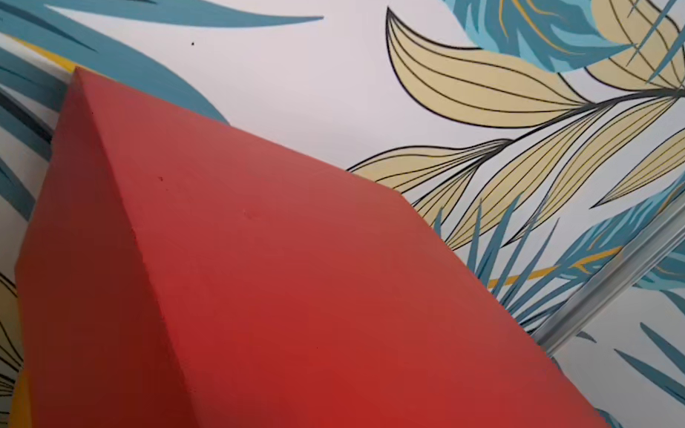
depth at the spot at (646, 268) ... 30.6 inches
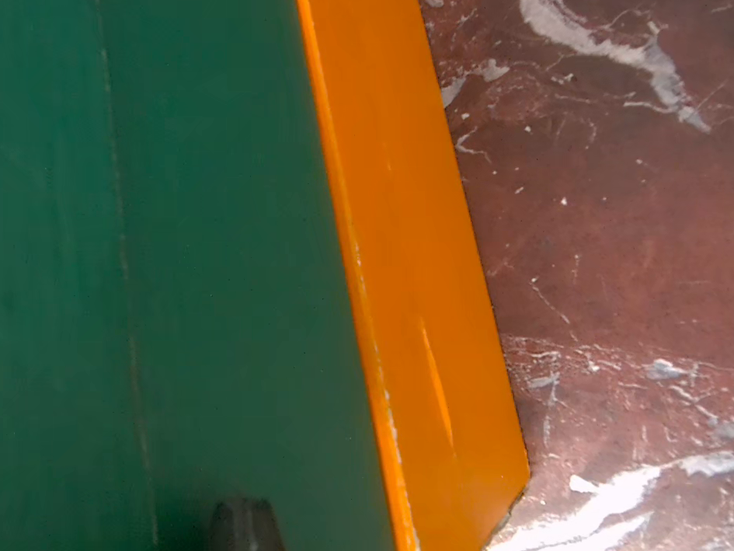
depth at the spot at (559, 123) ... 9.7 inches
